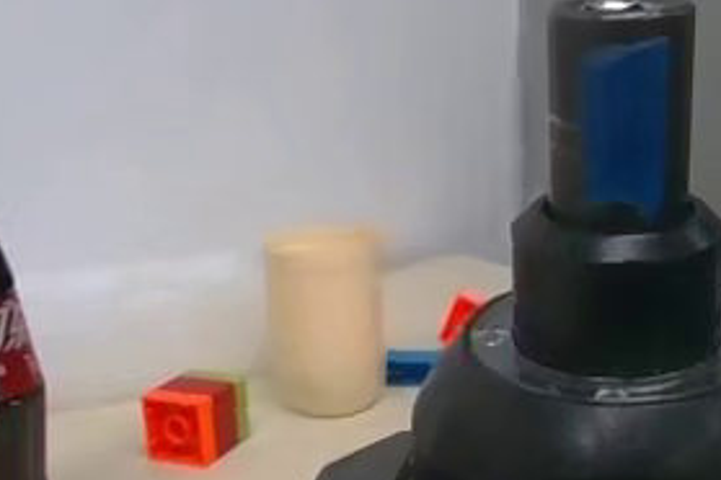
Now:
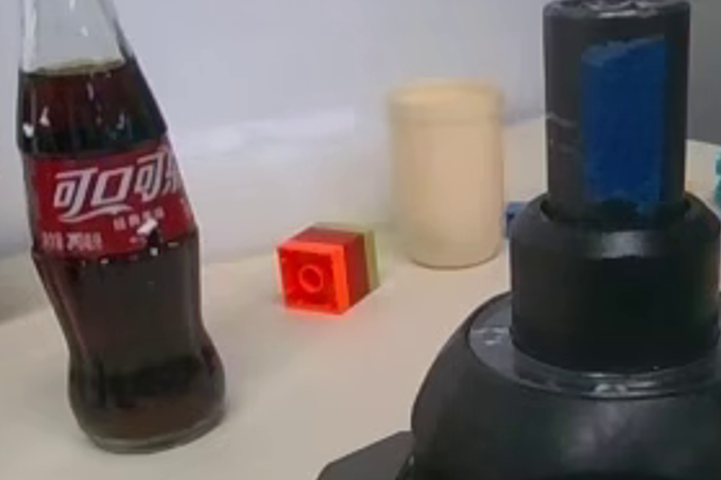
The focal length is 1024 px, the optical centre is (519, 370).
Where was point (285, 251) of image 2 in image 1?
[150, 401]
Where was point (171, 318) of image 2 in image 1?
[10, 479]
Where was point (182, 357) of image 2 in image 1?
out of view
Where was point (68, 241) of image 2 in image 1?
out of view
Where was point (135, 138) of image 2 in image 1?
out of view
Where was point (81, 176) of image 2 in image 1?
out of view
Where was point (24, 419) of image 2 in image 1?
out of view
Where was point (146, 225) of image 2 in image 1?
out of view
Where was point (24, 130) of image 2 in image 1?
out of view
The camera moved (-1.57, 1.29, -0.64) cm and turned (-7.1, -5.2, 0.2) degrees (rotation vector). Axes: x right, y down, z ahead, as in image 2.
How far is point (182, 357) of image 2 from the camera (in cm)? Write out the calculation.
In image 1: out of view, so can't triangulate
Estimated depth ≈ 38.3 cm
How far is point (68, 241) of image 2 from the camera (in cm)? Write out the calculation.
In image 1: out of view, so can't triangulate
Estimated depth ≈ 35.0 cm
